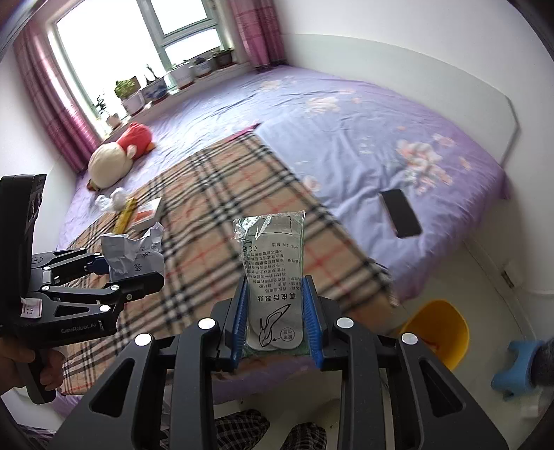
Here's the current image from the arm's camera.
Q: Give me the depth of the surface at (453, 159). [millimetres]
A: about 546 millimetres
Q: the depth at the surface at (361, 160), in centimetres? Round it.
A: about 66 centimetres
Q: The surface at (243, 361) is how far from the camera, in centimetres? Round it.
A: about 17 centimetres
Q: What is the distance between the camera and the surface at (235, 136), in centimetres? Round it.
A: about 41 centimetres
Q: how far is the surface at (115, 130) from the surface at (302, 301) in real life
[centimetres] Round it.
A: about 210 centimetres
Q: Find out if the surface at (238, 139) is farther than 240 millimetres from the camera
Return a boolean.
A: true
